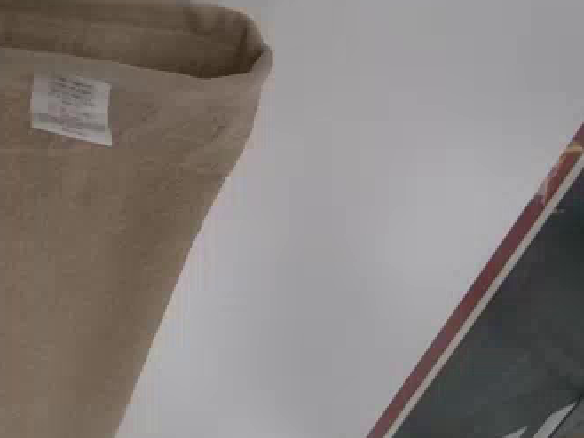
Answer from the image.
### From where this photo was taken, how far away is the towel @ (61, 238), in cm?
30.5 centimetres

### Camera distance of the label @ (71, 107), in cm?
25.0 centimetres

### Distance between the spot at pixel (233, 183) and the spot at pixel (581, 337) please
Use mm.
5169 millimetres

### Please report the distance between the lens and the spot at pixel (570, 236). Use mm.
3612 millimetres

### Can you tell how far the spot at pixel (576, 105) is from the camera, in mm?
560 millimetres

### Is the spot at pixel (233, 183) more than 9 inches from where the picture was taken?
Yep

